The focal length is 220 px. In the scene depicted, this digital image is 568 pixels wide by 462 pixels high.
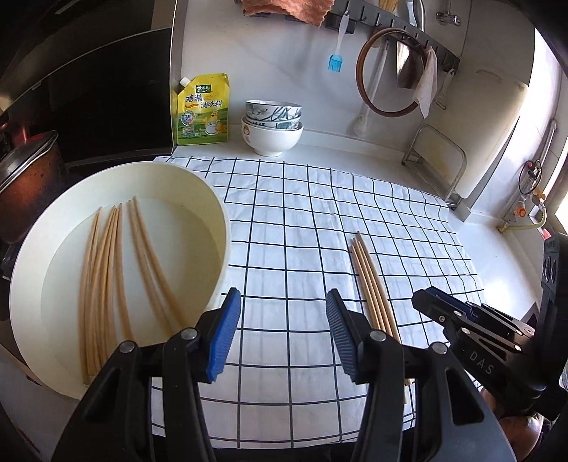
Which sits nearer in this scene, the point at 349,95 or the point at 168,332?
the point at 168,332

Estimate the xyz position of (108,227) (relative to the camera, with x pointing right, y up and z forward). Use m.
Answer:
(-0.233, 0.015, 0.220)

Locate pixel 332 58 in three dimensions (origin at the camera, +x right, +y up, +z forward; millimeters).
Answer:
(103, 378, 331)

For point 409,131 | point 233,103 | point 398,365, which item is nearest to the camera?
point 398,365

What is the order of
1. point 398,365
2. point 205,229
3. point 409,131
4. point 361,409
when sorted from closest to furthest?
point 398,365, point 361,409, point 205,229, point 409,131

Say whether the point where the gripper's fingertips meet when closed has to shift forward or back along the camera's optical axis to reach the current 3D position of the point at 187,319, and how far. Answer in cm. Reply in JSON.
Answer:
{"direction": "forward", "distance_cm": 4.7}

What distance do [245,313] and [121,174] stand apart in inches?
10.07

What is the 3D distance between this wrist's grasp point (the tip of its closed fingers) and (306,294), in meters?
0.123

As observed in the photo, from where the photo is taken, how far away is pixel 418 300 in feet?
0.503

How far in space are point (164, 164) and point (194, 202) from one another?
0.069 meters

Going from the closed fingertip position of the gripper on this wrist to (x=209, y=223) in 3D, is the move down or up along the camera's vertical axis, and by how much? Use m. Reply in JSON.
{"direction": "up", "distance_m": 0.052}

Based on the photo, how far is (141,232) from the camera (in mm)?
230

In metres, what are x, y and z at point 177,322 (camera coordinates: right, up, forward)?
(-0.098, -0.078, 0.173)

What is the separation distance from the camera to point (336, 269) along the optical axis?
276 millimetres

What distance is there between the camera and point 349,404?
16.2 cm

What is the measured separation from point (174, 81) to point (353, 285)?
515 mm

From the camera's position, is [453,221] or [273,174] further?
[453,221]

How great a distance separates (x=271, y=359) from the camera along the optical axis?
18.9 centimetres

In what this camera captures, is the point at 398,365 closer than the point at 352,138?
Yes

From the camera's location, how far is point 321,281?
259 mm

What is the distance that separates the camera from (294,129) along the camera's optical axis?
406 millimetres

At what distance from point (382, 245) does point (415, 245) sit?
0.080 metres

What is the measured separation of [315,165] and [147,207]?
35.7cm

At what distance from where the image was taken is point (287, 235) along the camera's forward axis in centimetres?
30.3

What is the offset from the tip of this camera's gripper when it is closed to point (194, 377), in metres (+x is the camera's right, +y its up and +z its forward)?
(-0.029, -0.010, -0.075)

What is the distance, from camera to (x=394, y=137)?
542 mm

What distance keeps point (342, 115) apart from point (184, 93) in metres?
0.400
